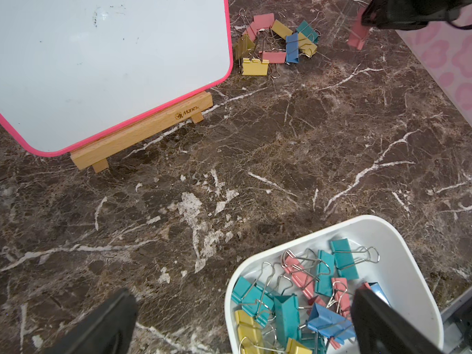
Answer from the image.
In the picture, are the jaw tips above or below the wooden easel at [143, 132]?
below

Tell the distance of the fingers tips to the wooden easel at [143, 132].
25.8 centimetres

